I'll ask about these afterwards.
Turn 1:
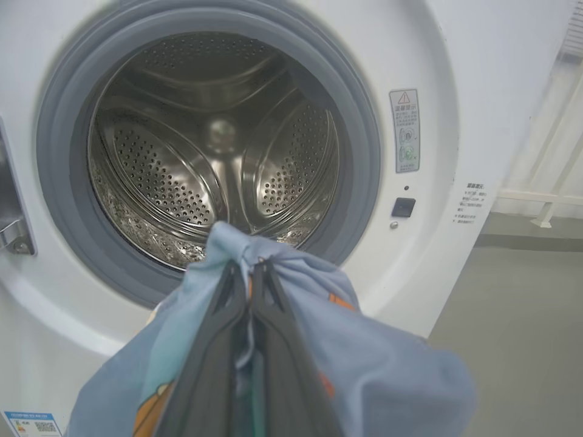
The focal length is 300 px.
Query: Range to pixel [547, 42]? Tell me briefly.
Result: That's 26.5 cm.
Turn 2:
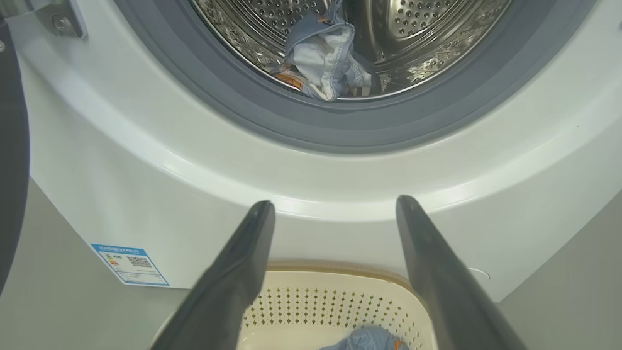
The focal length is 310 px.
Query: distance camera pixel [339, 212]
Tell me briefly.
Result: Somewhere near 32.6 cm.
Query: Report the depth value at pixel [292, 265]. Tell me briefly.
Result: Close to 38.4 cm.
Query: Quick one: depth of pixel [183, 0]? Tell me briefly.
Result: It's 24.4 cm away.
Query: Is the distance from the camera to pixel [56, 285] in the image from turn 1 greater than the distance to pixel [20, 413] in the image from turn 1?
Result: No
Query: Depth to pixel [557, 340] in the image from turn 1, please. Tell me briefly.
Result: Close to 87.9 cm.
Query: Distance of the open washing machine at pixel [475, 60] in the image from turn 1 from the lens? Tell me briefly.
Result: It's roughly 26.3 cm from the lens.
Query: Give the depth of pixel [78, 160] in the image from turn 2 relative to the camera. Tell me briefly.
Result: Maybe 29.4 cm.
